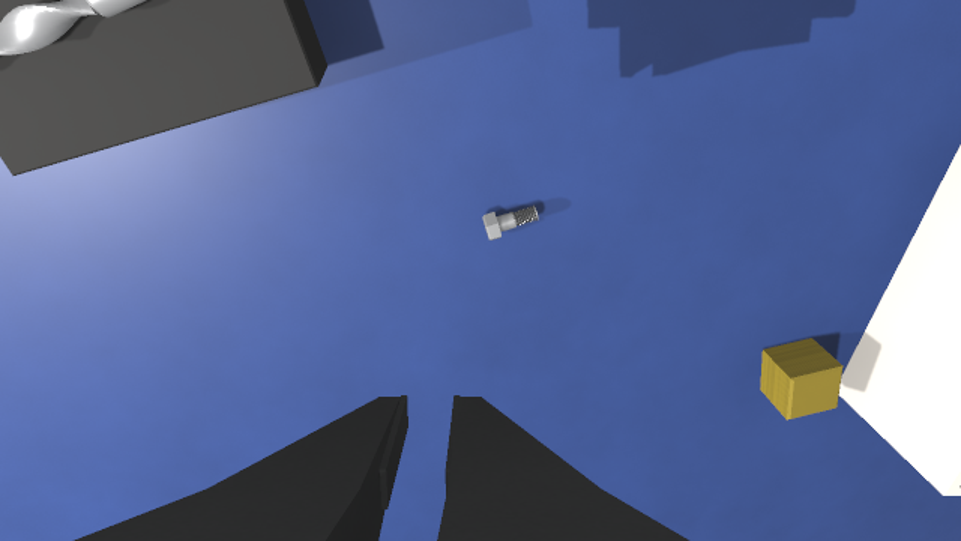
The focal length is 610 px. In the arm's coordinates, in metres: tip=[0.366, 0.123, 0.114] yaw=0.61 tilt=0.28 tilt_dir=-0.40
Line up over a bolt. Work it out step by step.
Bolt: at (508, 221)
Spot straight below the gripper: (399, 133)
Gap right in the picture ≈ 0.049 m
Gap up in the picture ≈ -0.043 m
Picture right, in the arm's axes = (cos(yaw), sin(yaw)) = (cos(0.61), sin(0.61)) = (0.820, 0.573)
Picture up, in the arm's axes = (-sin(yaw), cos(yaw)) = (-0.573, 0.820)
Move = gap right · picture right + gap up · picture up = 0.049 · (0.820, 0.573) + (-0.043) · (-0.573, 0.820) = (0.065, -0.007) m
New position = tip + move = (0.366, 0.123) + (0.065, -0.007) = (0.431, 0.116) m
Length of the move = √(0.065² + (-0.007)²) = 0.065 m
Already lined up (within 0.02 m)? 0.065 ≥ 0.02, so no
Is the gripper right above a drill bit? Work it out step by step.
Drill bit: at (50, 21)
Spot straight below the gripper: (399, 133)
Gap right in the picture ≈ -0.107 m
Gap up in the picture ≈ 0.054 m
Picture right, in the arm's axes = (cos(yaw), sin(yaw)) = (cos(0.61), sin(0.61)) = (0.820, 0.573)
Picture up, in the arm's axes = (-sin(yaw), cos(yaw)) = (-0.573, 0.820)
Move = gap right · picture right + gap up · picture up = -0.107 · (0.820, 0.573) + 0.054 · (-0.573, 0.820) = (-0.119, -0.017) m
New position = tip + move = (0.366, 0.123) + (-0.119, -0.017) = (0.247, 0.106) m
Length of the move = √((-0.119)² + (-0.017)²) = 0.120 m
Lined up (within 0.02 m)? 0.120 ≥ 0.02, so no
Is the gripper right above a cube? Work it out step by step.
Cube: at (801, 377)
Spot straight below the gripper: (399, 133)
Gap right in the picture ≈ 0.215 m
Gap up in the picture ≈ -0.141 m
Picture right, in the arm's axes = (cos(yaw), sin(yaw)) = (cos(0.61), sin(0.61)) = (0.820, 0.573)
Picture up, in the arm's axes = (-sin(yaw), cos(yaw)) = (-0.573, 0.820)
Move = gap right · picture right + gap up · picture up = 0.215 · (0.820, 0.573) + (-0.141) · (-0.573, 0.820) = (0.257, 0.008) m
New position = tip + move = (0.366, 0.123) + (0.257, 0.008) = (0.623, 0.131) m
Length of the move = √(0.257² + 0.008²) = 0.257 m
Lined up (within 0.02 m)? 0.257 ≥ 0.02, so no
